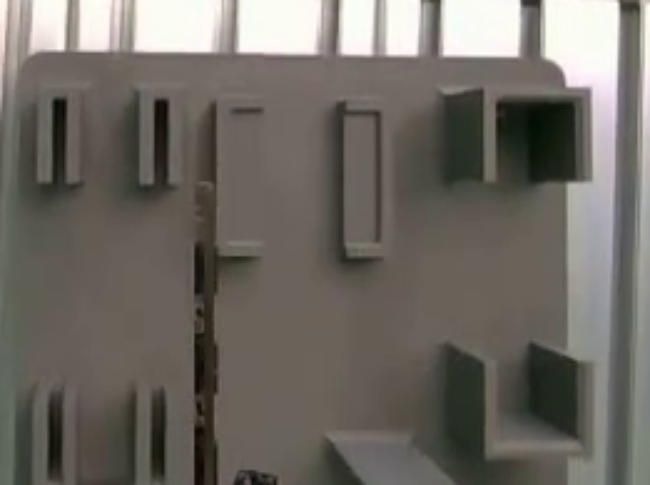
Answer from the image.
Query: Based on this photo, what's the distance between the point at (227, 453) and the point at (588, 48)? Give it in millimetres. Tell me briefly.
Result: As the crow flies, the point at (227, 453) to the point at (588, 48) is 208 millimetres.
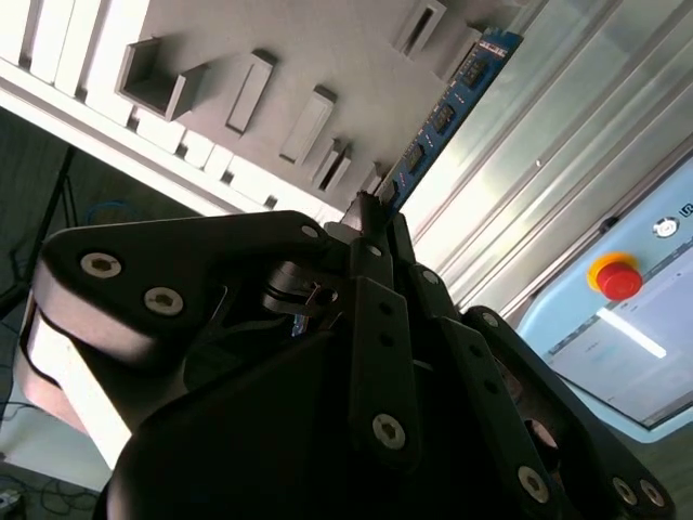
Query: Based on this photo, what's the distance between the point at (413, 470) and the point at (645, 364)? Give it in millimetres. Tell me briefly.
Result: As the crow flies, the point at (413, 470) to the point at (645, 364) is 428 millimetres.
